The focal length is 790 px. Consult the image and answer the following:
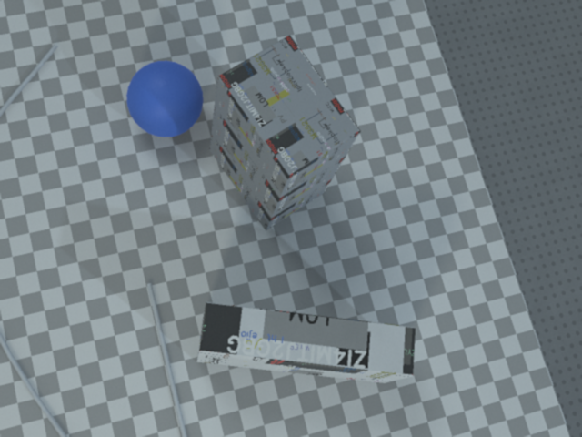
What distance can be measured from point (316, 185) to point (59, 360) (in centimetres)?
25.9

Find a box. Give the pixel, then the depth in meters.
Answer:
[306, 343], 0.598 meters

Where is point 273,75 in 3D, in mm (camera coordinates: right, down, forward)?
(-13, -105, 578)

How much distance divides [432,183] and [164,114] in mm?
260

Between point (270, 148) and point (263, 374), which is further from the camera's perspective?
point (263, 374)

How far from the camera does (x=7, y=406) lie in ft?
2.11

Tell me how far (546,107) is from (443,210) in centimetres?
104.9

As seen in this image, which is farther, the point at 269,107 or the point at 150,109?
the point at 150,109

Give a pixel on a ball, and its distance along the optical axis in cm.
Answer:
(165,98), 66.2 cm

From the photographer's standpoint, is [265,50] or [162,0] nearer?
[265,50]

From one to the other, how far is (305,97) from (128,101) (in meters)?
0.18

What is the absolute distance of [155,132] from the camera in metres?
0.68

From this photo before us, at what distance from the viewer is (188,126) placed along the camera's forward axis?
0.69 m

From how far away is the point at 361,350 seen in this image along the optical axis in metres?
0.60

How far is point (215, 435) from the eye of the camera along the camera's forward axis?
2.159 ft

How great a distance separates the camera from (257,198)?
66.8cm

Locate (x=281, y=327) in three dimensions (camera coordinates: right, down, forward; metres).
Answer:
(-0.007, 0.083, 0.599)

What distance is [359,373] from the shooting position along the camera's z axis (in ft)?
2.06

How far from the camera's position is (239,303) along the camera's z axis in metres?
0.69
